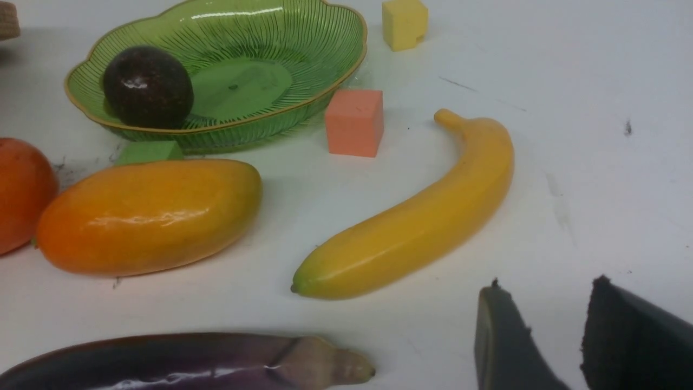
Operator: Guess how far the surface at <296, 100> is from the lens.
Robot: 41.8 cm.
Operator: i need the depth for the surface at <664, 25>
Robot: 47.0 cm.
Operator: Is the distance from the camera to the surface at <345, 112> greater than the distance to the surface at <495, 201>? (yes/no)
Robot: Yes.
